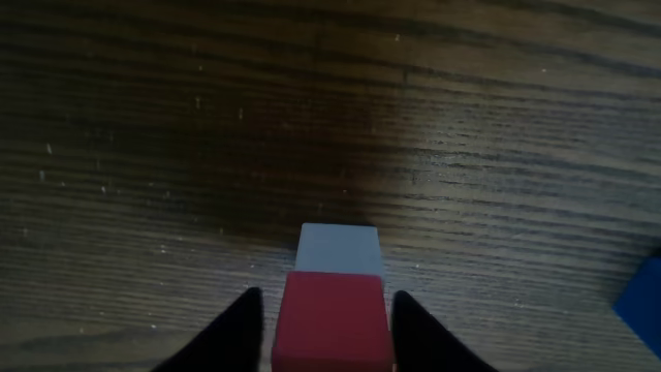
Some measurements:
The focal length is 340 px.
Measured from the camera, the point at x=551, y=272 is 12.2 cm away.
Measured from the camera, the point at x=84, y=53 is 9.6 cm away.
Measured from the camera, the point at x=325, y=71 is 9.5 cm away.
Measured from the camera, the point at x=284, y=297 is 8.3 cm away.
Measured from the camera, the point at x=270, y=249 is 12.2 cm away.
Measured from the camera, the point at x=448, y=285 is 12.6 cm away.
